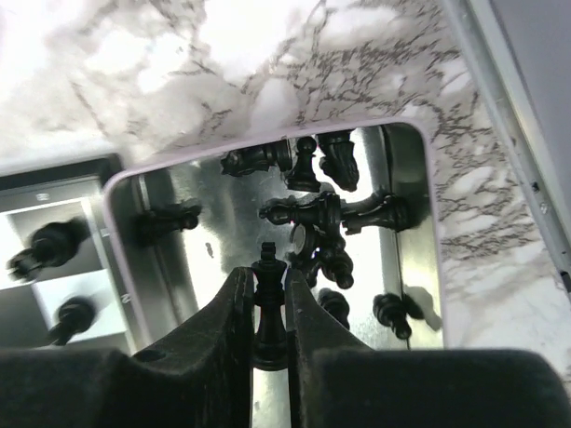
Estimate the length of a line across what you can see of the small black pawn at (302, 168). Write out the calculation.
Real span: about 2.3 cm
Edge pixels: (302, 138), (302, 191)
Apparent span = 191 - 138 = 53 px
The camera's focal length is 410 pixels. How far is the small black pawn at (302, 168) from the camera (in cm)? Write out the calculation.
Distance from the camera = focal length * real span / apparent span = 410 * 2.3 / 53 = 17.8 cm
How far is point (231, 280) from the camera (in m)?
0.130
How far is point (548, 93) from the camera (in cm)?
22.3
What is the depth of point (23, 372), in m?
0.033
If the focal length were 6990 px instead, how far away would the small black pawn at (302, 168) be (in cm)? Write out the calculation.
Distance from the camera = focal length * real span / apparent span = 6990 * 2.3 / 53 = 303.3 cm
